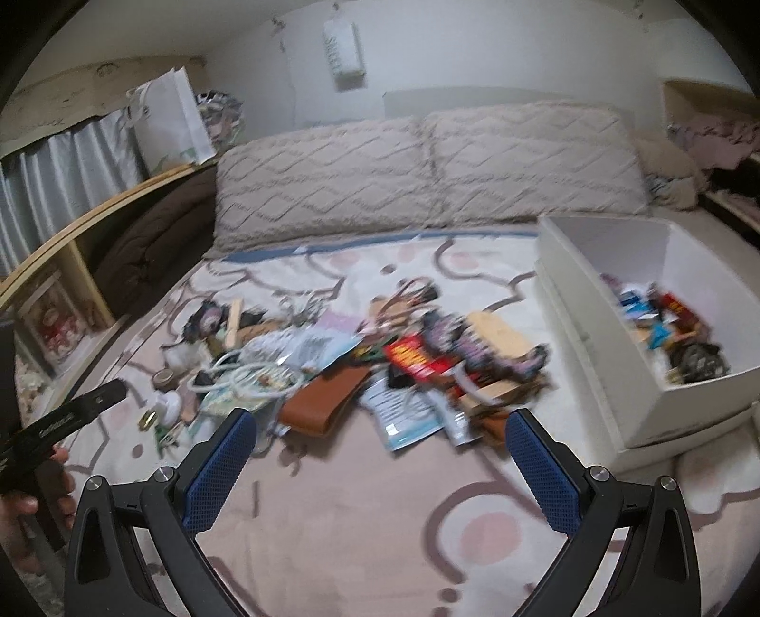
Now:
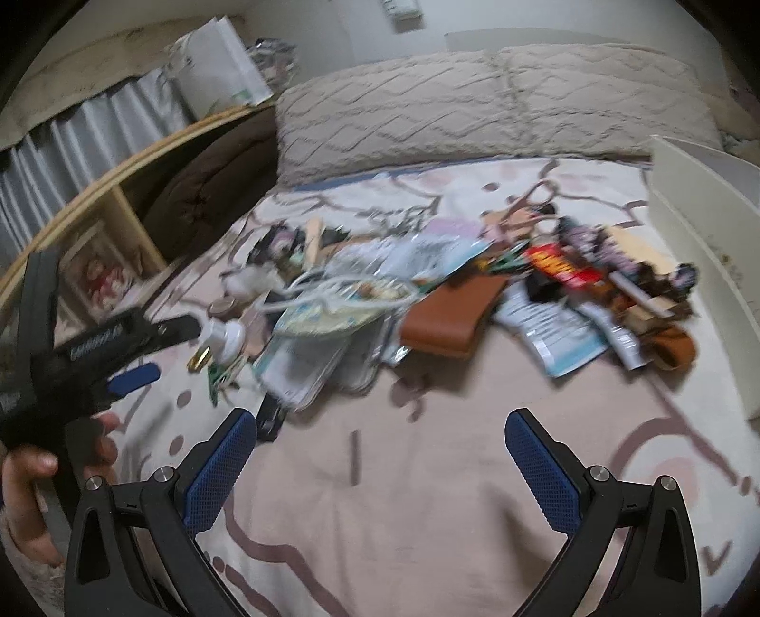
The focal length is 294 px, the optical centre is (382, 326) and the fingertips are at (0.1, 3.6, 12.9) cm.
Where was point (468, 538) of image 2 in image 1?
[325, 556]
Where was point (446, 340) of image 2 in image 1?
[310, 423]
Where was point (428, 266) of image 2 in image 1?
[313, 358]
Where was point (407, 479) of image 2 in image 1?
[287, 515]
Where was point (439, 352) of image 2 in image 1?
[305, 432]
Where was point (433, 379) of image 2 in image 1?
[308, 447]
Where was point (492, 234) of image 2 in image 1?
[370, 326]
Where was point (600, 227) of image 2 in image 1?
[462, 317]
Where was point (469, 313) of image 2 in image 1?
[331, 402]
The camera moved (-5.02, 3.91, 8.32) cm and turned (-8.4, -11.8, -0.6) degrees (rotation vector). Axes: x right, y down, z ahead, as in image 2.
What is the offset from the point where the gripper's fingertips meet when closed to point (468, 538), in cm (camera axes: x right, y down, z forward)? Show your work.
Match in image 1: (325, 556)
Lens distortion: too large to triangulate
Depth by eye ~ 11.5 cm
Right of the camera ~ 4.3 cm
Down from the camera ~ 10.7 cm
Offset = (right, down, depth) - fingertips = (4.3, 10.7, 11.5) - (0.1, 3.6, 12.9) = (4.2, 7.1, -1.4) cm
Would the fingertips close on that exact spot? no
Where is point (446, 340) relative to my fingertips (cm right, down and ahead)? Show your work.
Match in image 1: (310, 423)
Lens distortion: too large to triangulate
Depth by eye ~ 17.3 cm
Right of the camera = (x - centre x) * depth / focal length = (446 - 382) * 17.3 / 294 = 3.8 cm
Down from the camera = (y - centre y) * depth / focal length = (340 - 326) * 17.3 / 294 = 0.8 cm
Offset = (right, down, depth) - fingertips = (3.8, 0.8, 17.3) - (0.1, 3.6, 12.9) = (3.7, -2.8, 4.4) cm
Would the fingertips close on that exact spot? no
